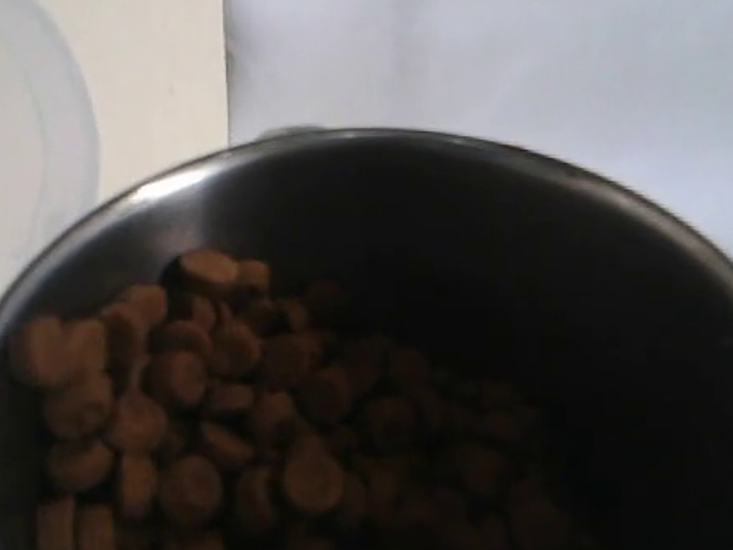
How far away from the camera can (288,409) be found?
11.2cm

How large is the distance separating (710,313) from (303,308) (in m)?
0.057

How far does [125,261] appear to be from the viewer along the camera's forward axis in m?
0.114

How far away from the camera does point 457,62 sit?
1.326 feet

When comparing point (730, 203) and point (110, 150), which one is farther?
point (110, 150)

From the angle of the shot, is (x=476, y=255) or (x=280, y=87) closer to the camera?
(x=476, y=255)

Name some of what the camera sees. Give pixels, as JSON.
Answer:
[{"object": "held mug", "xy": [620, 371]}]

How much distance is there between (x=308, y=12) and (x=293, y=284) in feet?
1.137

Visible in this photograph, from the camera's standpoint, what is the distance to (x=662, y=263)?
0.106m

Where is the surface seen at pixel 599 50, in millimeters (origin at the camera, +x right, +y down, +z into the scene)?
(106, -102, 372)

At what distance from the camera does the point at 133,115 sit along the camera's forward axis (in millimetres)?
397

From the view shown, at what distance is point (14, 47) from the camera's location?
0.331 meters

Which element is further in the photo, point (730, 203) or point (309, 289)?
point (730, 203)

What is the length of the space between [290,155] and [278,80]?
35.3cm

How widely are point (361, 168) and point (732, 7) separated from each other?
29.0 centimetres

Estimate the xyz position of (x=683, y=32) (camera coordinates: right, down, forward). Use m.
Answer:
(0.137, -0.105, 0.355)

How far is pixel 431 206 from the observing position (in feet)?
0.397

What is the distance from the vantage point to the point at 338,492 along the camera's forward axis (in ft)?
0.268
